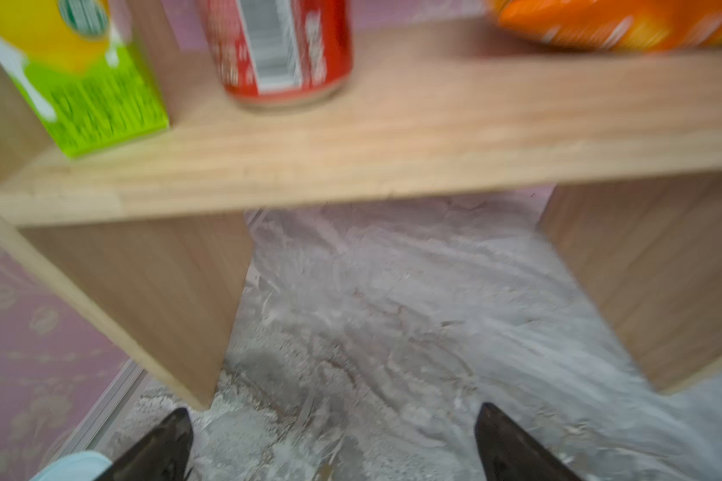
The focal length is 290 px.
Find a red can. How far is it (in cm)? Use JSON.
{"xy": [279, 44], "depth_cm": 11.1}
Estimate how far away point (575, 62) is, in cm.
12.8
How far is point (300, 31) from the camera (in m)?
0.110
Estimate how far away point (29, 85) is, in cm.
10.3
